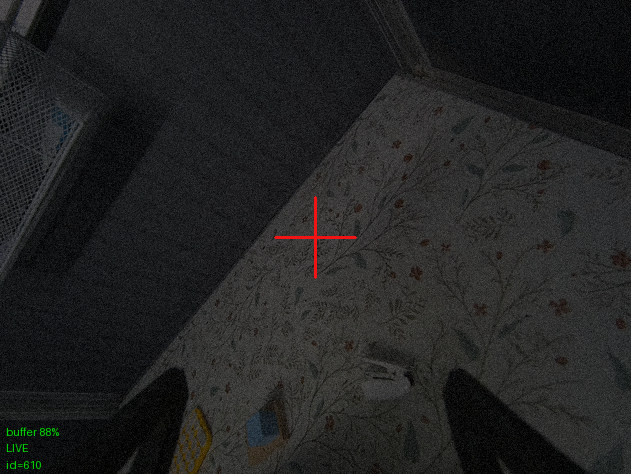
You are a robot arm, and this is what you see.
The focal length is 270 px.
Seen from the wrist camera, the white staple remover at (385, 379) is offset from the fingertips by 3.1 inches to the right.
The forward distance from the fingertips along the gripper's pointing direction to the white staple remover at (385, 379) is 5.1 inches.
